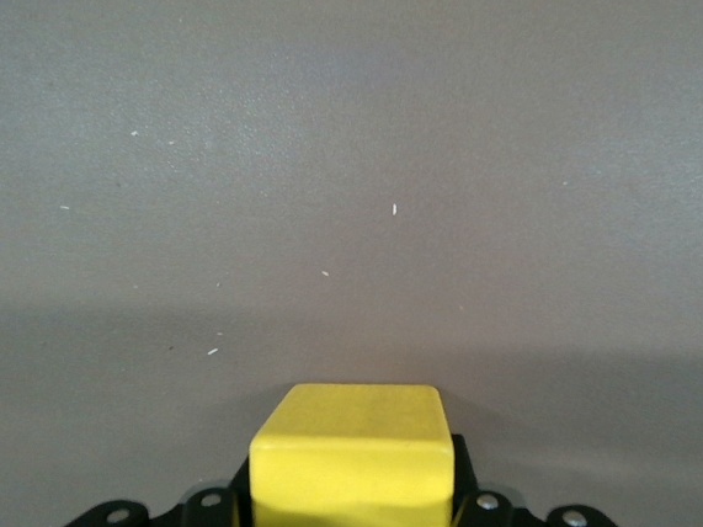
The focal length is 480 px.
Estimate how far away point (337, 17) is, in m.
0.152
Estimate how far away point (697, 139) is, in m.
0.150
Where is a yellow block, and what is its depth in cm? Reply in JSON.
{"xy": [351, 461], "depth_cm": 11.6}
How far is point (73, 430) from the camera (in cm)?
16.8
